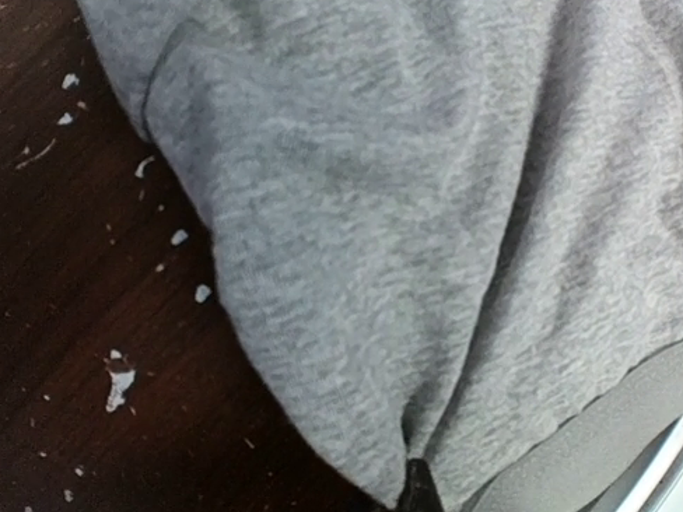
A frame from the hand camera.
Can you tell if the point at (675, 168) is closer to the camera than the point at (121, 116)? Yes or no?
no
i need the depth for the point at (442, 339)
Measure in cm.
9.9
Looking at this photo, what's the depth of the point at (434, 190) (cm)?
10.0
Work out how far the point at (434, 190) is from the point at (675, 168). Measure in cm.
8.8
